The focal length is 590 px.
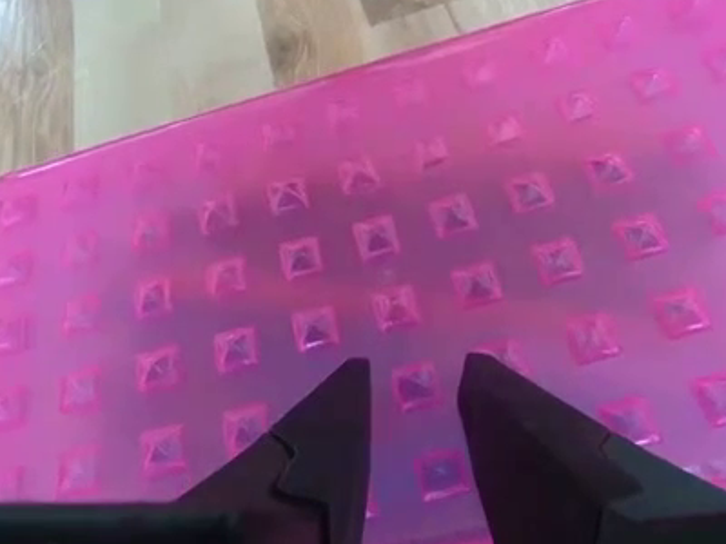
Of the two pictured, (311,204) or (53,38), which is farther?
(53,38)

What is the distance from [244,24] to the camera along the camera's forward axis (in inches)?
8.95

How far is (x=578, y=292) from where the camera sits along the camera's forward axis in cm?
12.5

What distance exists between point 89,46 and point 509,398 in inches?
8.96

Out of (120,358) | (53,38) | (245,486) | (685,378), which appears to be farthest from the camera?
(53,38)

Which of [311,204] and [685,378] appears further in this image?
[311,204]

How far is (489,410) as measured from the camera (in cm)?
9.0

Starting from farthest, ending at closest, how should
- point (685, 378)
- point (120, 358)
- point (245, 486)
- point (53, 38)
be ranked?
point (53, 38)
point (120, 358)
point (685, 378)
point (245, 486)

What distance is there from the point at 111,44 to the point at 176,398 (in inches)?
6.67

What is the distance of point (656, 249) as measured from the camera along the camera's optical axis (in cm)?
12.5

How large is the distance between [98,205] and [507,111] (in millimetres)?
108

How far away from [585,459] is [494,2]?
0.609 ft

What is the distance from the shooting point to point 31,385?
13.7 cm

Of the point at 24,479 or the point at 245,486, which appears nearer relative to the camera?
the point at 245,486

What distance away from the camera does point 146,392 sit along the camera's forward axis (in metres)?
0.13

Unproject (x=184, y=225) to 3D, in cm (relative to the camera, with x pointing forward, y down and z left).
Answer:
(14.8, -1.2, 4.5)

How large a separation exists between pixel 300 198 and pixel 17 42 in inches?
7.11

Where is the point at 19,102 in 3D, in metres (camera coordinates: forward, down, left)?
(0.231, -0.067, 0.135)

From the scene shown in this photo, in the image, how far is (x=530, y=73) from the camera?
152mm

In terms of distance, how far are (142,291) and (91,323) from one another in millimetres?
14

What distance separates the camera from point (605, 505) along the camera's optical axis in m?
0.06

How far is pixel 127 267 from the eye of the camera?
145 millimetres

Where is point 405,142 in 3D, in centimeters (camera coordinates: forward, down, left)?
(14.9, -3.2, -1.1)
